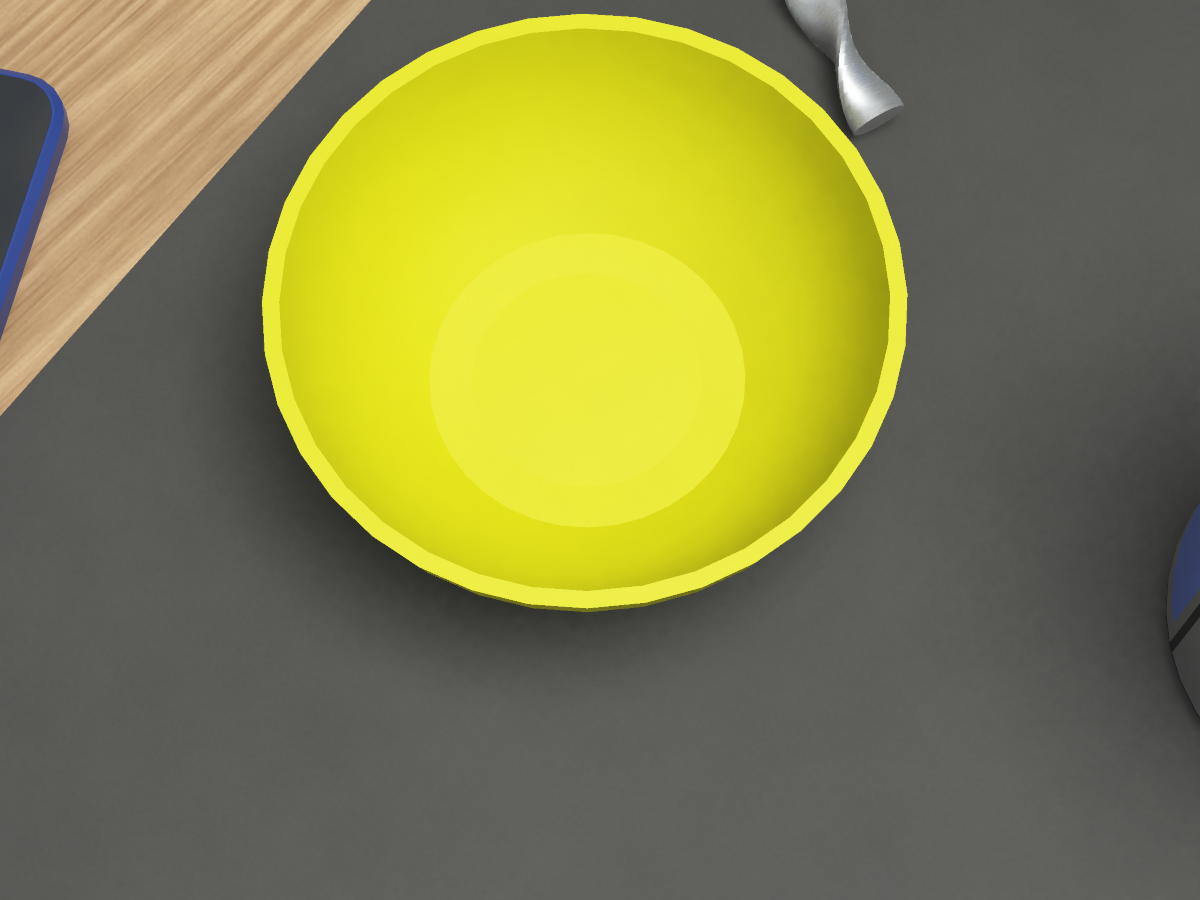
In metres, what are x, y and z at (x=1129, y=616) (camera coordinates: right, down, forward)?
(0.097, 0.031, 0.459)

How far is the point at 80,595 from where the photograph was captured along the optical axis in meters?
0.462

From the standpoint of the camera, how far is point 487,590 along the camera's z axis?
418mm

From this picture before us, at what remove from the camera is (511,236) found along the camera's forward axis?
47.9 centimetres

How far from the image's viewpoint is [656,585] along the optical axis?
41.8cm

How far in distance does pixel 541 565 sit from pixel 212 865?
0.260ft

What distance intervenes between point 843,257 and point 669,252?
40 millimetres

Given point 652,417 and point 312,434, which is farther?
point 652,417

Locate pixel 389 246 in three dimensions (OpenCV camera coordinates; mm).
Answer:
(-39, -38, 467)

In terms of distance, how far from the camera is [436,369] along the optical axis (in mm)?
472

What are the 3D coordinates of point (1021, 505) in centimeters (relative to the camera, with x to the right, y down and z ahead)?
(7.9, 1.0, 46.7)

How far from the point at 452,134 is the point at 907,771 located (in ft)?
0.473

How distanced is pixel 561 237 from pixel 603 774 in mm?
105

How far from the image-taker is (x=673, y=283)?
47.8 centimetres

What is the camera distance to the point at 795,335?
0.465m

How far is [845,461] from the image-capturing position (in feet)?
1.395

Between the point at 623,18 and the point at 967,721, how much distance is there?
0.467ft

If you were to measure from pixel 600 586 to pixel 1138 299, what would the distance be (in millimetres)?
124

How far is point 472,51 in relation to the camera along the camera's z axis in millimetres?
453
